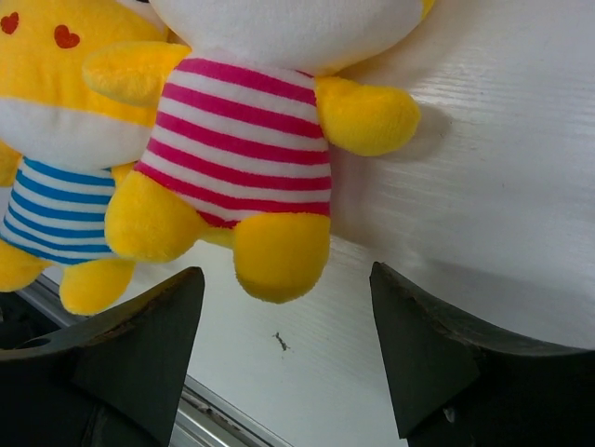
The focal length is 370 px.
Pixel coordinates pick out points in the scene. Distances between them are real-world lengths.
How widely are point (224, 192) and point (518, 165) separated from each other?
11.7cm

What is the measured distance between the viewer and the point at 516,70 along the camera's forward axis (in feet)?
0.453

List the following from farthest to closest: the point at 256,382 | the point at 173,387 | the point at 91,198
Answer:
the point at 256,382 > the point at 91,198 > the point at 173,387

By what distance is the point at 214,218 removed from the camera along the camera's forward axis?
15.5cm

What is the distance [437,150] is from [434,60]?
37 mm

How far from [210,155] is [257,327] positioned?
0.432 feet

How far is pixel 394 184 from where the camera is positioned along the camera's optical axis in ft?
0.561

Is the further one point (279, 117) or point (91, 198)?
point (91, 198)

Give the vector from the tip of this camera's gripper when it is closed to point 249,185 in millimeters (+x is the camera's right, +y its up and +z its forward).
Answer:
(-14, 35, -4)

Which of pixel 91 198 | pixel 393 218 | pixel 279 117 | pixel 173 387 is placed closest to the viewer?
pixel 173 387

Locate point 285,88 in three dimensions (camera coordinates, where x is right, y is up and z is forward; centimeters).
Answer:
(-0.5, 5.0, 13.3)

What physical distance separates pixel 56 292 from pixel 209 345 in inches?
8.98

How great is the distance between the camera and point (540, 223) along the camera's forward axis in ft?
0.469

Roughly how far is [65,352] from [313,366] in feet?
0.557

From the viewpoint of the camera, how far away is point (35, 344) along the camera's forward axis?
0.077m

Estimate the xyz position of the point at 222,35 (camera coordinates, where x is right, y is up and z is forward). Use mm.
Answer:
(-26, 65, 125)

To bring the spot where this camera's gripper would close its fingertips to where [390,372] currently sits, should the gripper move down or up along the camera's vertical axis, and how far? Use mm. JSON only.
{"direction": "down", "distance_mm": 30}

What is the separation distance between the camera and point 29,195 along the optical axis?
0.217 metres

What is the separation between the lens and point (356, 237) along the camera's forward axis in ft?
0.612

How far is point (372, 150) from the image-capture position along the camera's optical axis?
5.46 inches

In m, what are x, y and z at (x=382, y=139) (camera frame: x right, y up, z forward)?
(0.030, 0.031, 0.133)

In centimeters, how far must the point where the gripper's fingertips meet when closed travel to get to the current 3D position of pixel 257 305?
9.1

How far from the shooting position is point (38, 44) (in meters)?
0.175

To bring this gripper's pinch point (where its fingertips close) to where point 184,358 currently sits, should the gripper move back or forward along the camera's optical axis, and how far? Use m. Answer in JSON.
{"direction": "back", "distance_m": 0.022}

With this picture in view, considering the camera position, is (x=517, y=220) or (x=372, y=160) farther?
(x=372, y=160)

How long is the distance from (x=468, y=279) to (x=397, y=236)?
3.6 centimetres

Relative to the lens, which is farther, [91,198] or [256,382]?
[256,382]
